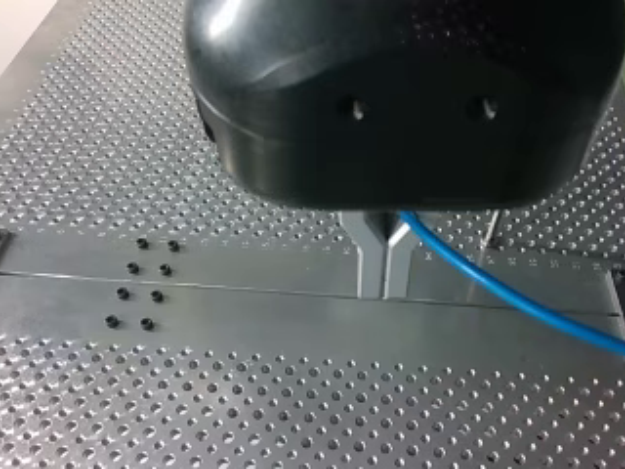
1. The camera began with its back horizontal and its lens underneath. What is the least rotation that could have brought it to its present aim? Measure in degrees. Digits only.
42
